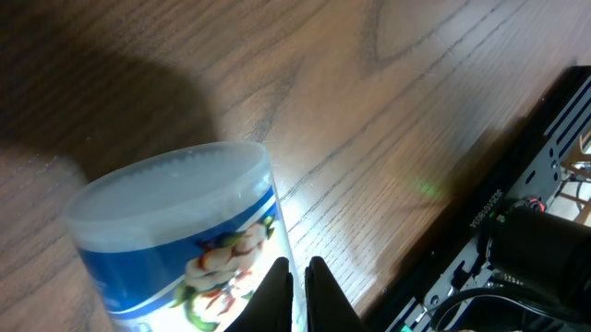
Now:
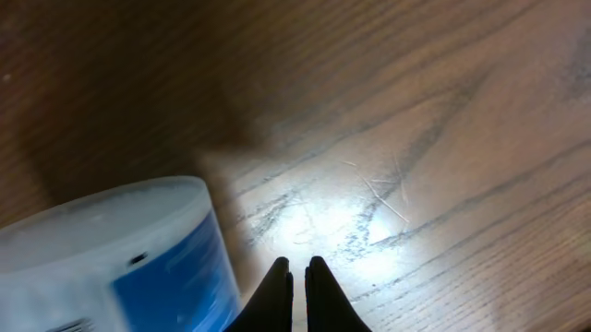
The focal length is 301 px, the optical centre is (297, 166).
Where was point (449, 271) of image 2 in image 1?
[309, 232]
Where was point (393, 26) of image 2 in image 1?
[208, 30]
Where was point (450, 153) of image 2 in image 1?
[285, 135]
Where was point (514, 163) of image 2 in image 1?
[338, 134]
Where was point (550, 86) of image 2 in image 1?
[350, 69]
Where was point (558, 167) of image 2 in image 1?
[370, 131]
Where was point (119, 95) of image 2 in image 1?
out of view
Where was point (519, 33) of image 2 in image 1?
[317, 29]
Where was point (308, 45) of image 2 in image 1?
[125, 56]
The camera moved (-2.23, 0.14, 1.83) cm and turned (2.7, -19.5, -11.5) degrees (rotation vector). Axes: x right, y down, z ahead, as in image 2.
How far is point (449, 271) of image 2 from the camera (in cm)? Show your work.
Same point in image 1: (309, 232)
Lens distortion: small
With the camera's turn undone = (309, 232) rotated by (-2.7, 19.5, 11.5) degrees = (401, 264)
Shift in x = 401 - 449 = -48 px
Pixels from centre = 401 - 297 = 104 px
Depth = (focal length * move right - pixels from centre * move ahead) / shift = (301 * (-2.23) - 104 * 1.83) / (-48) = (-671.23 - 190.32) / (-48) = -861.55 / (-48) = 17.9 cm
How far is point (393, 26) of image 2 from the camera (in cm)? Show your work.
Same point in image 1: (208, 30)
Lens distortion: small
With the camera's turn undone = (208, 30) rotated by (-2.7, 19.5, 11.5) degrees = (339, 46)
Shift in x = 339 - 393 = -54 px
Pixels from centre = 339 - 297 = 42 px
Depth = (focal length * move right - pixels from centre * move ahead) / shift = (301 * (-2.23) - 42 * 1.83) / (-54) = (-671.23 - 76.86) / (-54) = -748.09 / (-54) = 13.9 cm
